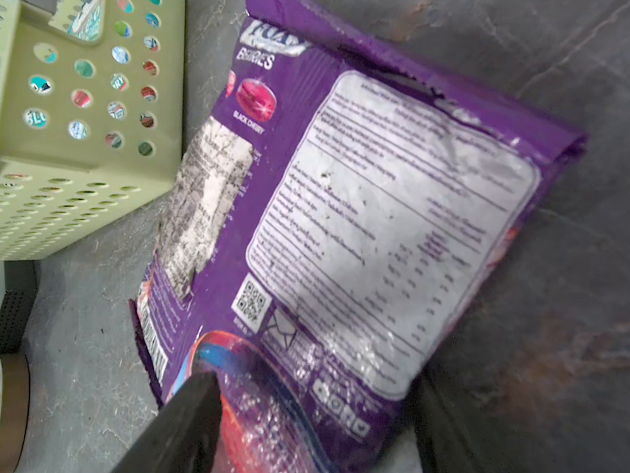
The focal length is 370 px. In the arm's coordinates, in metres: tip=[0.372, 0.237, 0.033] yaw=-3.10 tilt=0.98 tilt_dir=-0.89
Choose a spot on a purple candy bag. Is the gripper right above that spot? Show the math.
Purple candy bag: at (366, 175)
Where the gripper would land: (325, 398)
Gap right in the image ~ 0.015 m
Gap up in the image ~ 0.054 m
Image right, in the arm's axes = (cos(yaw), sin(yaw)) = (cos(-3.10), sin(-3.10)) = (-0.999, -0.042)
Image up, in the arm's axes = (-sin(yaw), cos(yaw)) = (0.042, -0.999)
Move = gap right * image right + gap up * image up = 0.015 * (-0.999, -0.042) + 0.054 * (0.042, -0.999) = (-0.013, -0.055) m
Target = tip + move = (0.372, 0.237) + (-0.013, -0.055) = (0.359, 0.182) m
Distance to move = sqrt((-0.013)**2 + (-0.055)**2) = 0.057 m
Lined up (within 0.02 m)? 0.057 >= 0.02, so no
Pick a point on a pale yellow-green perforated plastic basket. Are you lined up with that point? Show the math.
Pale yellow-green perforated plastic basket: at (72, 71)
Where the gripper would land: (325, 398)
Gap right in the image ~ -0.114 m
Gap up in the image ~ 0.116 m
Image right, in the arm's axes = (cos(yaw), sin(yaw)) = (cos(-3.10), sin(-3.10)) = (-0.999, -0.042)
Image up, in the arm's axes = (-sin(yaw), cos(yaw)) = (0.042, -0.999)
Move = gap right * image right + gap up * image up = -0.114 * (-0.999, -0.042) + 0.116 * (0.042, -0.999) = (0.119, -0.111) m
Target = tip + move = (0.372, 0.237) + (0.119, -0.111) = (0.491, 0.126) m
Distance to move = sqrt(0.119**2 + (-0.111)**2) = 0.163 m
Lined up (within 0.02 m)? 0.163 >= 0.02, so no
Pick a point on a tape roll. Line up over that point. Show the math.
Tape roll: at (6, 386)
Where the gripper would land: (325, 398)
Gap right in the image ~ -0.377 m
Gap up in the image ~ -0.050 m (measured in the arm's xy plane; from this camera angle, the point appears above the landing spot)
Image right, in the arm's axes = (cos(yaw), sin(yaw)) = (cos(-3.10), sin(-3.10)) = (-0.999, -0.042)
Image up, in the arm's axes = (-sin(yaw), cos(yaw)) = (0.042, -0.999)
Move = gap right * image right + gap up * image up = -0.377 * (-0.999, -0.042) + (-0.050) * (0.042, -0.999) = (0.375, 0.066) m
Target = tip + move = (0.372, 0.237) + (0.375, 0.066) = (0.747, 0.303) m
Distance to move = sqrt(0.375**2 + 0.066**2) = 0.381 m
Already lined up (within 0.02 m)? 0.381 >= 0.02, so no
